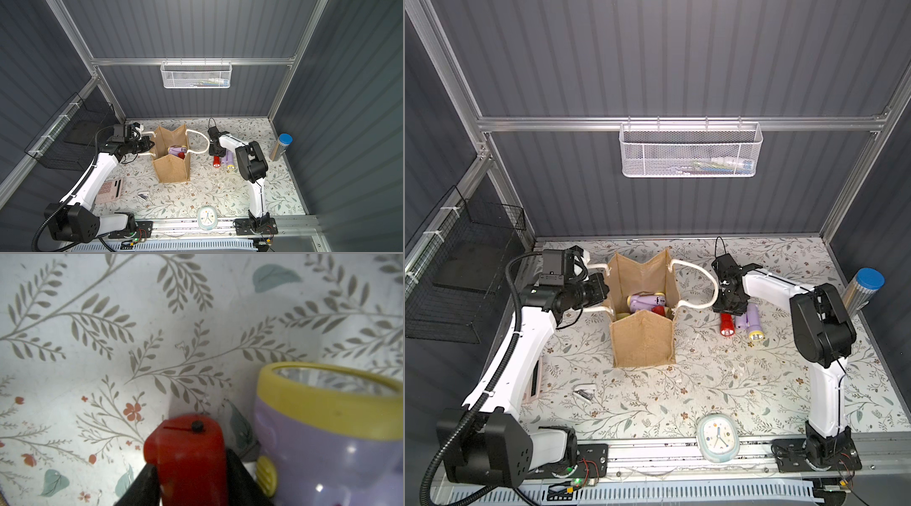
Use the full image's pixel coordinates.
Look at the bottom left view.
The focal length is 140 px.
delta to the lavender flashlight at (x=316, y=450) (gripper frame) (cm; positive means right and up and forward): [+3.7, +4.9, -3.2]
